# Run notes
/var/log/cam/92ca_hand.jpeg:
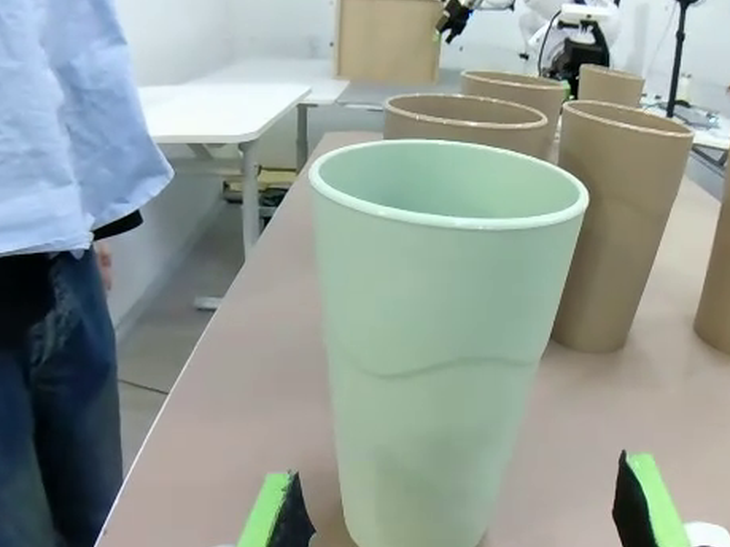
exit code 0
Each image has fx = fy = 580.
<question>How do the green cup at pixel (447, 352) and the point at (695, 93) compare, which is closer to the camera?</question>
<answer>The green cup at pixel (447, 352).</answer>
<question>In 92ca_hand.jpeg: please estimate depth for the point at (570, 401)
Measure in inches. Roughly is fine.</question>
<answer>13 inches.</answer>
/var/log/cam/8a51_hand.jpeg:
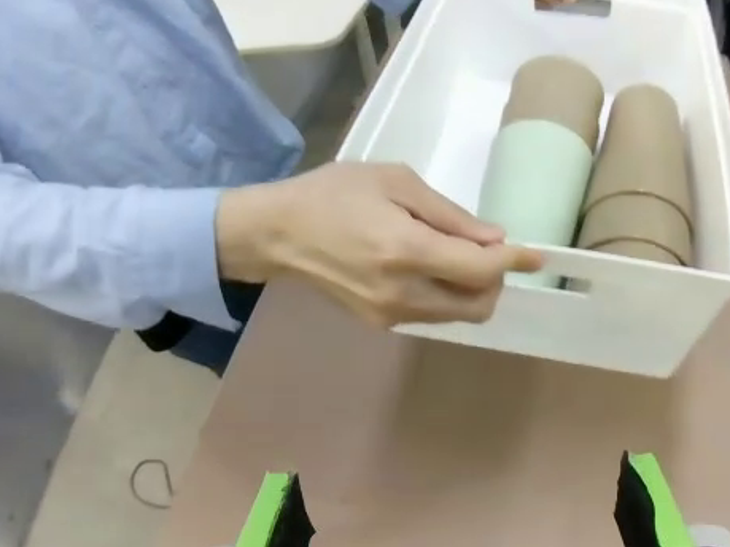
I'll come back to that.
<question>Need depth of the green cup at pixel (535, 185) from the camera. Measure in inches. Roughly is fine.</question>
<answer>15 inches.</answer>
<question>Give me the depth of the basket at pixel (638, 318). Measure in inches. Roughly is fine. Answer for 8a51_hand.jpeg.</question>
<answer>13 inches.</answer>
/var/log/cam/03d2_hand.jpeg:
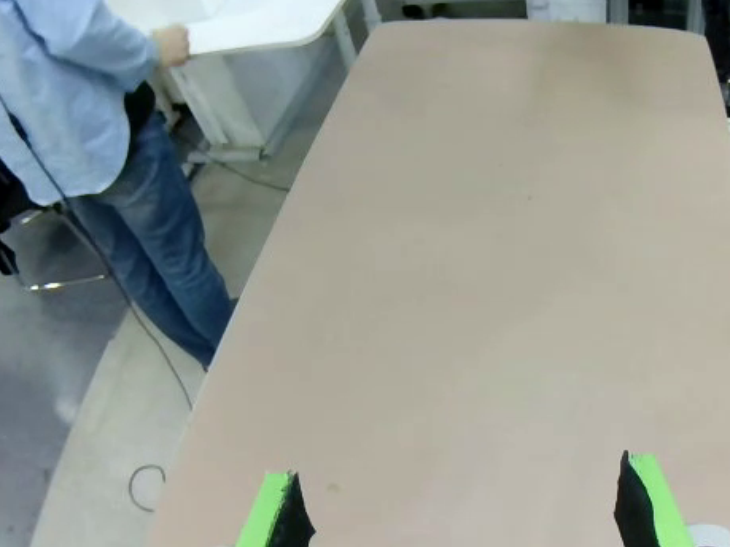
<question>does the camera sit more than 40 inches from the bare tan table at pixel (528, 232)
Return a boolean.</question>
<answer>False</answer>
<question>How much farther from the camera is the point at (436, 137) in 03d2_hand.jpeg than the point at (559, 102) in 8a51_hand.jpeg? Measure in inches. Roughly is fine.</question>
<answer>15 inches.</answer>
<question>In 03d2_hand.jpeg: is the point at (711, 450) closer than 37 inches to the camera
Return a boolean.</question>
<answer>True</answer>
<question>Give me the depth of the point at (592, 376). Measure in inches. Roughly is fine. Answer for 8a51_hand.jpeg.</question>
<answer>22 inches.</answer>
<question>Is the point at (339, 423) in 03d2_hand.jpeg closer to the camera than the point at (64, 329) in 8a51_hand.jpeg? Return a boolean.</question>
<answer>True</answer>
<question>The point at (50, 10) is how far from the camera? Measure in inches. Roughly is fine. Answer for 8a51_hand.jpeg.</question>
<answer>19 inches.</answer>
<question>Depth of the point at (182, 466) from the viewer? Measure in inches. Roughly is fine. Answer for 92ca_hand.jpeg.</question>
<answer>11 inches.</answer>
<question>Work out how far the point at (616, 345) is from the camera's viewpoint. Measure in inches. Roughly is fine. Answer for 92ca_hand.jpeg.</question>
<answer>15 inches.</answer>
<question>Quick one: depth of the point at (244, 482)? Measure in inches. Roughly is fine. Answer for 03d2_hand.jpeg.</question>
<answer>22 inches.</answer>
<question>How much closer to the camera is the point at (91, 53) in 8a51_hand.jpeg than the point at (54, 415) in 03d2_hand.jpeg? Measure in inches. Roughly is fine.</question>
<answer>53 inches.</answer>
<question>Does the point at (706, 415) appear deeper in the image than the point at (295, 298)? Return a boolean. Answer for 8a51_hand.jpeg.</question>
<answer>False</answer>
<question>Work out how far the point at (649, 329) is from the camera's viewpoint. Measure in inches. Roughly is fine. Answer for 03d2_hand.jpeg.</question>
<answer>21 inches.</answer>
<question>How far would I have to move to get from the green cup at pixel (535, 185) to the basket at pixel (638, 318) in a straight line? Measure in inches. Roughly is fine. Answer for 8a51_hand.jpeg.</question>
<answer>5 inches.</answer>
